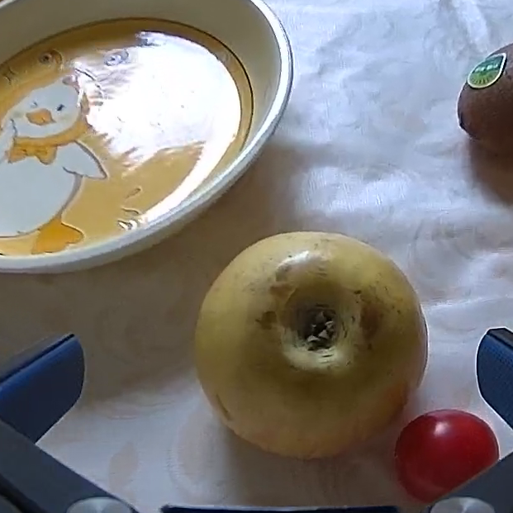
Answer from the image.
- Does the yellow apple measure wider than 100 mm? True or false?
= false
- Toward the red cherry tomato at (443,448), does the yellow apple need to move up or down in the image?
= down
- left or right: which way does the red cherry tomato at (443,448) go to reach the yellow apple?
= left
